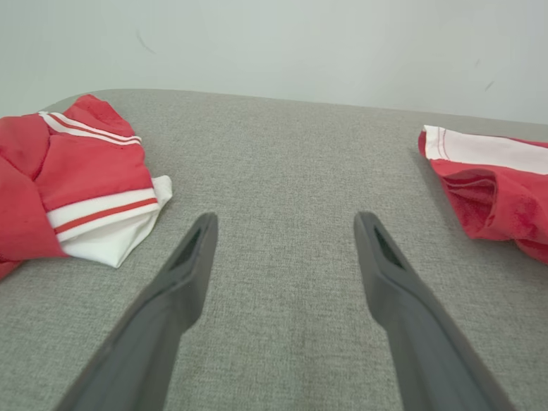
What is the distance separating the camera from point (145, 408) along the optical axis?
64mm

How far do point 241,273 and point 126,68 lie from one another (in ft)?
1.67

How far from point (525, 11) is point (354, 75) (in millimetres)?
252

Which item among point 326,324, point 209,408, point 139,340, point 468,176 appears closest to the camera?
point 139,340

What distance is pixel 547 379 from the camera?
14.5cm

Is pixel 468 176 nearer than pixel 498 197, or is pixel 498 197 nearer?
pixel 498 197

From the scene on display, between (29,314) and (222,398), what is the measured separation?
0.341ft

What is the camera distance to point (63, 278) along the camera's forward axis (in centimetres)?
17.7

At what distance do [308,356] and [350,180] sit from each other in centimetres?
13.6

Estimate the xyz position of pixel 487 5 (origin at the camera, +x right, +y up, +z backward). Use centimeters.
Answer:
(30.0, 28.3, -46.7)

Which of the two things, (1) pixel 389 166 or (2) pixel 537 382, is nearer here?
(2) pixel 537 382

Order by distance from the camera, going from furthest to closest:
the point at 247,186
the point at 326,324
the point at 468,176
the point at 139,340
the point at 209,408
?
the point at 247,186 > the point at 468,176 > the point at 326,324 > the point at 209,408 > the point at 139,340

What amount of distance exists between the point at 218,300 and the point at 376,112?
10.92 inches

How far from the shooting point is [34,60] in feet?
1.85

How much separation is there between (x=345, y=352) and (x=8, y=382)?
147 millimetres

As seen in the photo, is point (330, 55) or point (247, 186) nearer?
point (247, 186)

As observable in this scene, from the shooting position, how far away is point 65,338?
0.15 meters

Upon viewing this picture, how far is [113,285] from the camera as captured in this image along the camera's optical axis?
0.17 meters

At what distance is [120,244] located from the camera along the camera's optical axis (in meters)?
0.19

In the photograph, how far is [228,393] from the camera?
0.459 ft

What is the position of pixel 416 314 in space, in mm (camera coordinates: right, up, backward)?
(29, -22, -69)

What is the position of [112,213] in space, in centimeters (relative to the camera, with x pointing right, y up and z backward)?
(-8.8, -0.5, -18.7)

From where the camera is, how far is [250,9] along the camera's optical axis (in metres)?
0.50
